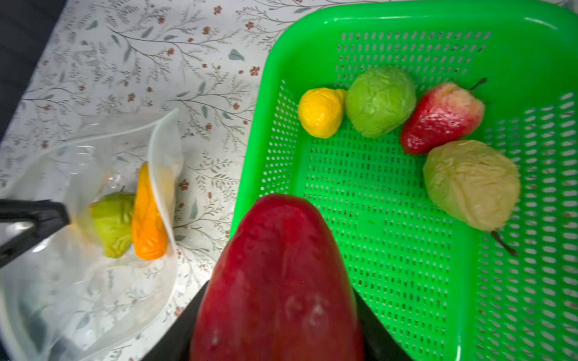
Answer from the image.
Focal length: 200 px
<question>Measure the straight-line distance from the spot at pixel (115, 102) to the orange carrot seen at (148, 215). (in cm) Digits only.</question>
<answer>24.8</answer>
<question>Estimate the distance from the camera to the lemon seen at (321, 112). (in cm) Digits only.</question>
<answer>22.7</answer>
<question>Estimate the real-world distance between the spot at pixel (145, 173) and the green gourd seen at (112, 222). (in cm) Digits only.</question>
<answer>7.4</answer>
<question>Which is the more distant of the orange carrot seen at (148, 215) and the spot at pixel (166, 108)?</question>
<answer>spot at pixel (166, 108)</answer>
